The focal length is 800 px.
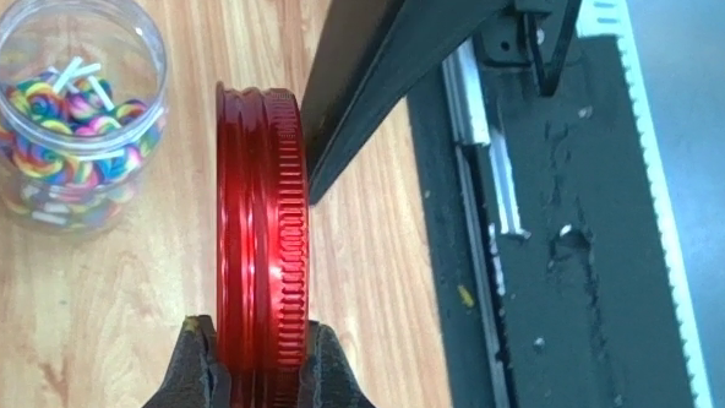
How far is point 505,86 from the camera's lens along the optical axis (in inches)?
19.62

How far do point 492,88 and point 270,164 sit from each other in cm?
39.1

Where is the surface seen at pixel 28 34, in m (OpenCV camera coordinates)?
(-0.126, -0.064, 0.291)

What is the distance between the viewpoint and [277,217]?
116 millimetres

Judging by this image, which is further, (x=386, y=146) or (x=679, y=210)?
(x=679, y=210)

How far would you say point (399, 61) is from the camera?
131 millimetres

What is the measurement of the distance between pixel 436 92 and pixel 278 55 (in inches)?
4.20

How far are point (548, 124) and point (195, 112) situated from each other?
0.708 ft

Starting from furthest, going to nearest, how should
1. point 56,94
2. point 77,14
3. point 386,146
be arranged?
point 386,146 > point 56,94 > point 77,14

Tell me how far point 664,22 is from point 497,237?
20.5cm

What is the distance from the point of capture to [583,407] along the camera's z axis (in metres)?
0.457

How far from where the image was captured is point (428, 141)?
487mm

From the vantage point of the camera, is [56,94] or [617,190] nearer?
[56,94]

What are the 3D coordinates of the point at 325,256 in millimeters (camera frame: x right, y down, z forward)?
(-21, 28, 426)

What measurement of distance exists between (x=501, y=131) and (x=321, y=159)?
0.346 metres

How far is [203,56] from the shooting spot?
1.412 ft

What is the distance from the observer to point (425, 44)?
0.422 feet

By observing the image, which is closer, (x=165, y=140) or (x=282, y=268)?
(x=282, y=268)

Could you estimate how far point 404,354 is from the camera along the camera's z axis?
0.428m

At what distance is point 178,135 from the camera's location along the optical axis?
413 mm

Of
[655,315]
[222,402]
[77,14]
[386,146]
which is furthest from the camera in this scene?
[655,315]

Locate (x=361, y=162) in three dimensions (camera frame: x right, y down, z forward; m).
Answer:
(-0.002, -0.023, 0.449)

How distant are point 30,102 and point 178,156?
0.100 m
